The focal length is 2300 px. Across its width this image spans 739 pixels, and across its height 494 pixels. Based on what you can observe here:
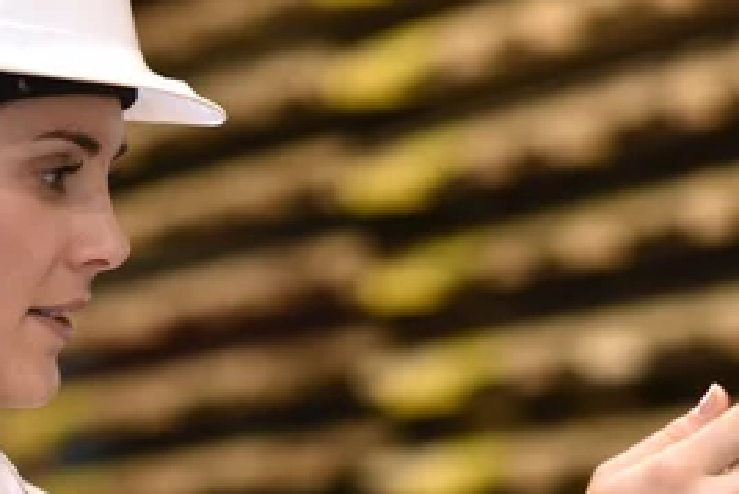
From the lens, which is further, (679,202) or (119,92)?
(679,202)

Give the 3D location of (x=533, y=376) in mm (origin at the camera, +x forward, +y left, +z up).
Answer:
(4822, -344, -272)

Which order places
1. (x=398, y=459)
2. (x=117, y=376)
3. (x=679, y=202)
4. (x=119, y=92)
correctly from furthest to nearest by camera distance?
(x=117, y=376)
(x=398, y=459)
(x=679, y=202)
(x=119, y=92)

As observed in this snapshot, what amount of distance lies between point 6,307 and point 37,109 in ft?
0.37

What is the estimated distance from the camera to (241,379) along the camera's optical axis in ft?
18.6

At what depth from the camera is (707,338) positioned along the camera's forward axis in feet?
14.4

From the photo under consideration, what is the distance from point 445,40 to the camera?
16.0 feet

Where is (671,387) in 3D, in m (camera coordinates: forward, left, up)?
(4.90, -0.64, -0.30)

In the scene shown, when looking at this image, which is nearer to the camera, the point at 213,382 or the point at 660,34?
the point at 660,34

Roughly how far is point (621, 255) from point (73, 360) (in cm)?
247

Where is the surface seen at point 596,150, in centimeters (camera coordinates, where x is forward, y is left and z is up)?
(462, -46, 19)

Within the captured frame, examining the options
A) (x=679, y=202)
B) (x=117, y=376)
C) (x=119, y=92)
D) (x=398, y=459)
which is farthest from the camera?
(x=117, y=376)

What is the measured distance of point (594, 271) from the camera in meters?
5.00

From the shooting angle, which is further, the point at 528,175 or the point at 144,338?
the point at 144,338

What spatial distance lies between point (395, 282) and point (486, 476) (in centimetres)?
50

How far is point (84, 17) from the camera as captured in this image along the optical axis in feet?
4.25

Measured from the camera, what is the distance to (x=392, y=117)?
215 inches

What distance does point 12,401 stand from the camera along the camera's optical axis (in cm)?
132

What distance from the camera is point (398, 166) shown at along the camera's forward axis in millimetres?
5062

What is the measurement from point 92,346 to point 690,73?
8.16ft

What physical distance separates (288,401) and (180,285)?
16.3 inches

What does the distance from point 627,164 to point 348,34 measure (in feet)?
2.60

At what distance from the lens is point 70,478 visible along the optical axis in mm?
6388
